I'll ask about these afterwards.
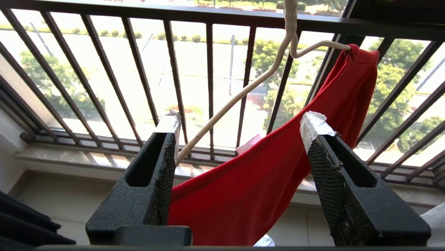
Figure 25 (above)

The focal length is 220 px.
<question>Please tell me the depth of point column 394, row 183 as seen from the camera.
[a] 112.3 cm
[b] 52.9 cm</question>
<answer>a</answer>
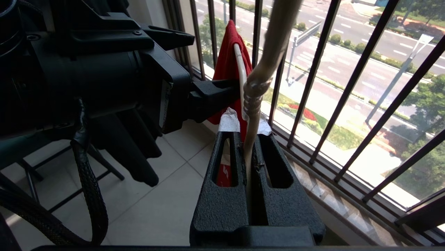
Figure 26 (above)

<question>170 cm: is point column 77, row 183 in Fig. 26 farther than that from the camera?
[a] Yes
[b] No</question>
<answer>b</answer>
